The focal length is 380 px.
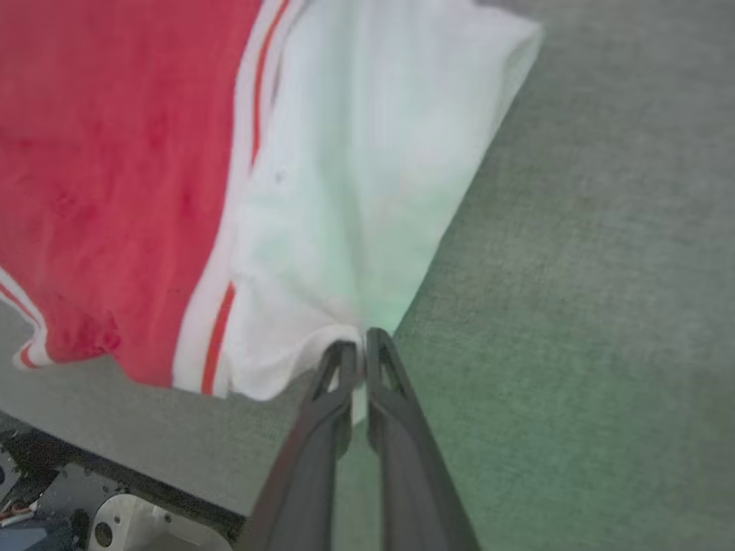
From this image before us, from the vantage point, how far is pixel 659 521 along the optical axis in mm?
113

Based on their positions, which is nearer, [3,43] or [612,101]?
[612,101]

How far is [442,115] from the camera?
0.10 m

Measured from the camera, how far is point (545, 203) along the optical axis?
0.11 meters

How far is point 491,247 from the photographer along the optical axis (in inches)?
4.46

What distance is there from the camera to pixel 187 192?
0.12 meters

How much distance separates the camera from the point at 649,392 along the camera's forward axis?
110 mm

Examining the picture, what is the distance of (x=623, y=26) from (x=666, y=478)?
5.08 inches

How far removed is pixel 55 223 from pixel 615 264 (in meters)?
0.19

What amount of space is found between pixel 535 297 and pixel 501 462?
0.176 feet

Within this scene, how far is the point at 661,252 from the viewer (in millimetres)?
106

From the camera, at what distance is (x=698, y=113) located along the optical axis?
0.10 metres

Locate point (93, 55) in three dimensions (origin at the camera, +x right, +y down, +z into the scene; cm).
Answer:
(-9.8, -7.9, 12.7)

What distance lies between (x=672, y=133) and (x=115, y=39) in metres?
0.18

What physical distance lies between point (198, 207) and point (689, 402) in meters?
0.16

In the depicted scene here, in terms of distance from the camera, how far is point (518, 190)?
109 mm

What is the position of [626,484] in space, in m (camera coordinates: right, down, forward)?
(0.077, 0.062, 0.114)

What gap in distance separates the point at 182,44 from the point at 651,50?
14.0cm

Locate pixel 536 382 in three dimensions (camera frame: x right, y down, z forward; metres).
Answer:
(0.051, 0.032, 0.117)

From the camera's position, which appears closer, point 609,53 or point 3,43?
point 609,53
